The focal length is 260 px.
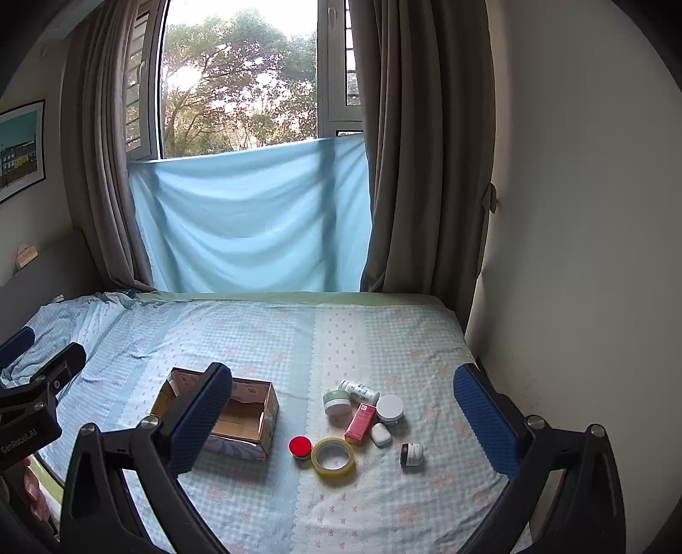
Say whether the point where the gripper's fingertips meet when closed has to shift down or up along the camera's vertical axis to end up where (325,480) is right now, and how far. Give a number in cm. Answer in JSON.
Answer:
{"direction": "down", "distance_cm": 37.8}

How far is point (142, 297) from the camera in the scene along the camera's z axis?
3.481 ft

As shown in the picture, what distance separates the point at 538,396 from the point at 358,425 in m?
0.532

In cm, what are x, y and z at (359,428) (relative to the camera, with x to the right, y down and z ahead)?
(4.2, 31.6, 55.0)

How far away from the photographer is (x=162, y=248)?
3.975ft

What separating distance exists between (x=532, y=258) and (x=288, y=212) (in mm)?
978

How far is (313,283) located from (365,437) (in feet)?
2.843

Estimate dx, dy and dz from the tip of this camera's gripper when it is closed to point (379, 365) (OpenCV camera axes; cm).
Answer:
(11.2, 18.2, 62.1)

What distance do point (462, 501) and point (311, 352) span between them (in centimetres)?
61.5

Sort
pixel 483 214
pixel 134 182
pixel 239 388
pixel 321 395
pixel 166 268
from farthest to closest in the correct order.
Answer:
pixel 166 268 > pixel 134 182 > pixel 483 214 > pixel 321 395 > pixel 239 388

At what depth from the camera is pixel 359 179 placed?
1034mm

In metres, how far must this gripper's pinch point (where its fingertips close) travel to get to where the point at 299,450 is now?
0.504

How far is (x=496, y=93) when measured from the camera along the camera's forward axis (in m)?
0.612

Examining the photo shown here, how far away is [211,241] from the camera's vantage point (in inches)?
46.64

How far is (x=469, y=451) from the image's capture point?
487mm

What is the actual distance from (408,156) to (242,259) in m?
0.904

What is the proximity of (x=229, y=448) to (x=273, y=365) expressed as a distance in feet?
1.009

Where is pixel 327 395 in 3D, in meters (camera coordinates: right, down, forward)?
(-0.035, 0.256, 0.615)

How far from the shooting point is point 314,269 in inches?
49.80

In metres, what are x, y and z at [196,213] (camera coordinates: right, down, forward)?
(-0.712, -0.387, 1.106)

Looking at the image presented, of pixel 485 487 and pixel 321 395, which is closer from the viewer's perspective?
pixel 485 487

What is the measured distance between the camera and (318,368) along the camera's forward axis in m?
0.750

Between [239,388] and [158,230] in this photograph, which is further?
[158,230]

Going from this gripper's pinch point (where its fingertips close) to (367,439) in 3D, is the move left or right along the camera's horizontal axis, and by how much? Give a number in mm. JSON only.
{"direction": "right", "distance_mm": 61}

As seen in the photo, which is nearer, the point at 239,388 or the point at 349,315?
the point at 239,388

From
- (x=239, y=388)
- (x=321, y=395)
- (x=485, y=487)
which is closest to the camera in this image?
(x=485, y=487)

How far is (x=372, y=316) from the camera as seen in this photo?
3.056ft
